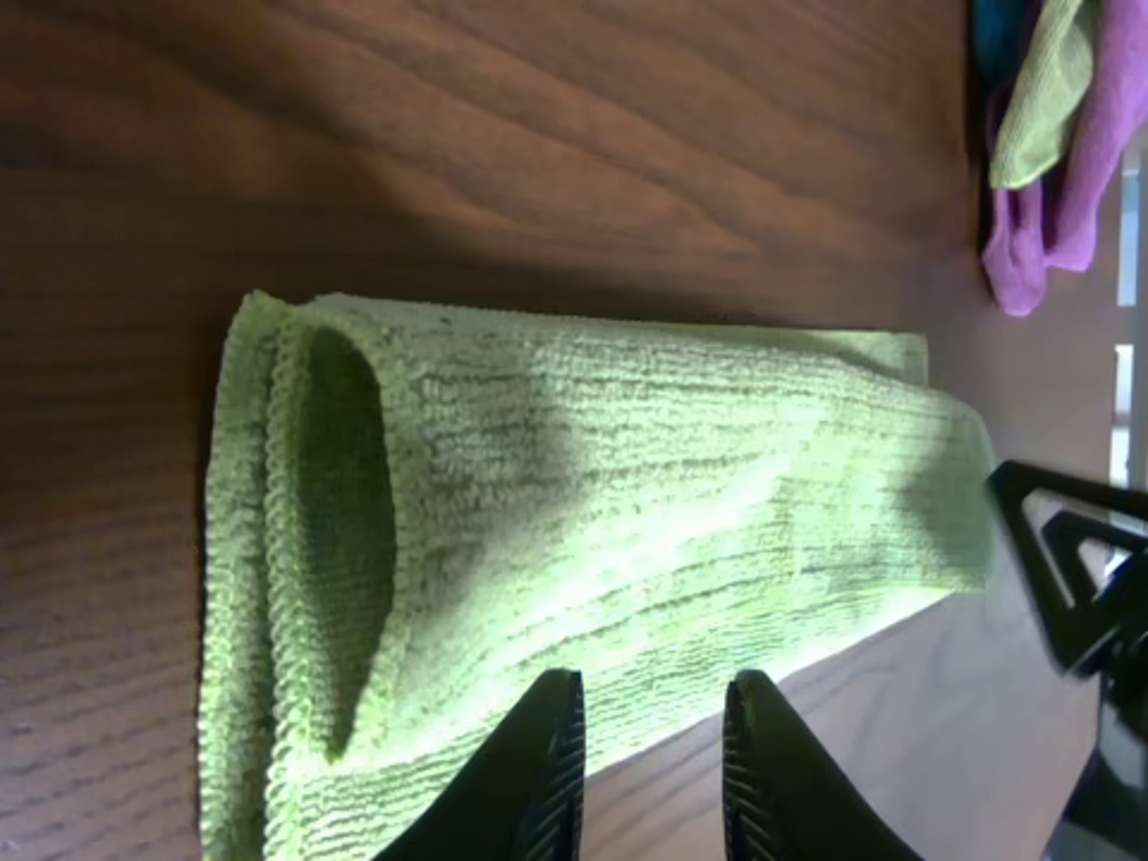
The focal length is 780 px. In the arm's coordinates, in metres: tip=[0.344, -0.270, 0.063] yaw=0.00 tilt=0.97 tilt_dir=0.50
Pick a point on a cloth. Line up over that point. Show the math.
Cloth: at (1058, 63)
Where the gripper would land: (439, 641)
Gap right in the picture: about 0.325 m
Gap up in the picture: about 0.192 m
Picture right, in the arm's axes = (cos(yaw), sin(yaw)) = (cos(0.00), sin(0.00)) = (1.000, 0.000)
Picture up, in the arm's axes = (-sin(yaw), cos(yaw)) = (0.000, 1.000)
Move = gap right * picture right + gap up * picture up = 0.325 * (1.000, 0.000) + 0.192 * (0.000, 1.000) = (0.325, 0.192) m
New position = tip + move = (0.344, -0.270) + (0.325, 0.192) = (0.669, -0.078) m
Length of the move = sqrt(0.325^2 + 0.192^2) = 0.377 m
Lined up before the move (within 0.02 m)? 0.377 >= 0.02, so no
